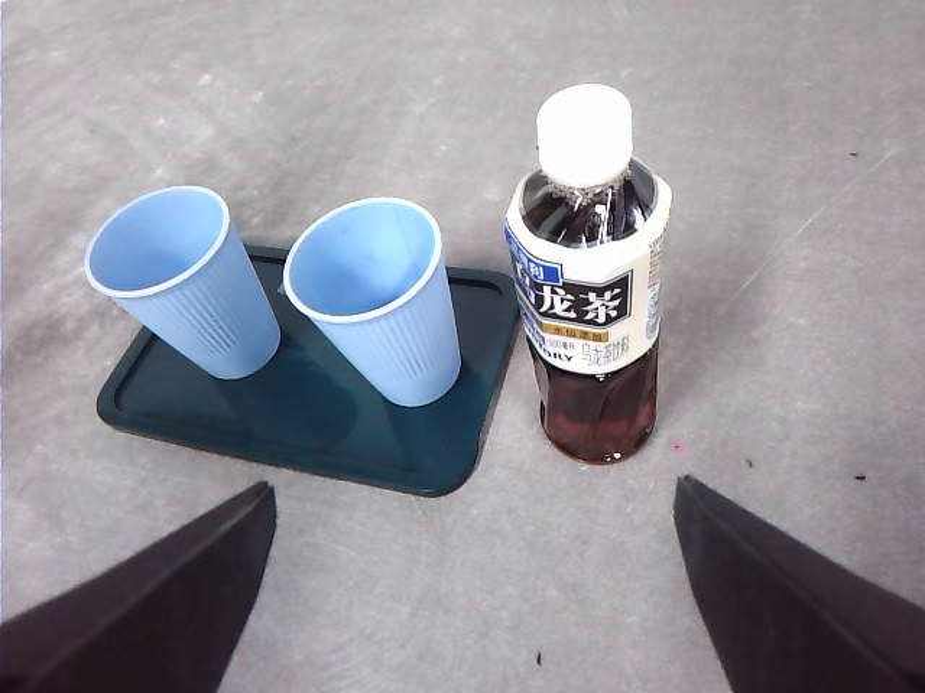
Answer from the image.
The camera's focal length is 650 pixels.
| the blue cup at (168,259) forward distance from tips along the gripper's pointing direction | 30 cm |
| pre-approach end effector alignment for the bottle at (586,220) | right: 4 cm / up: 3 cm |
| left or right from the fingertips to the tray at (307,415) | left |
| fingers to the bottle at (586,220) forward along the gripper's pointing direction | 12 cm |
| the tray at (307,415) offset from fingertips along pointing direction | 26 cm |
